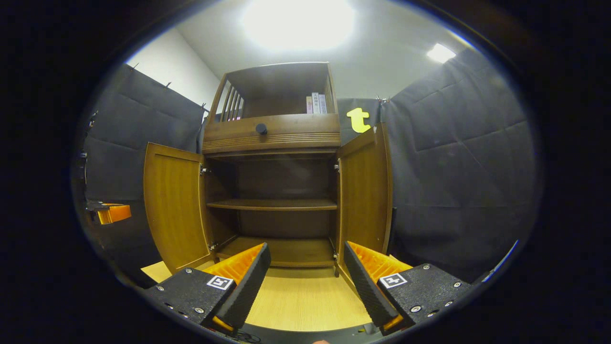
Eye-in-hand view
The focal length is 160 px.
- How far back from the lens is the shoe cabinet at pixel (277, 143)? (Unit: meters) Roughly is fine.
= 0.51
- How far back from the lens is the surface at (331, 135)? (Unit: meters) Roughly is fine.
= 0.51
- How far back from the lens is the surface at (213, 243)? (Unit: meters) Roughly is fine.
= 0.52
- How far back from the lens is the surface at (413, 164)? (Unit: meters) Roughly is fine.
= 0.76
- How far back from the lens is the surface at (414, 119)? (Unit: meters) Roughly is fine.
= 0.74
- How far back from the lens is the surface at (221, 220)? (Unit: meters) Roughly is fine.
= 0.62
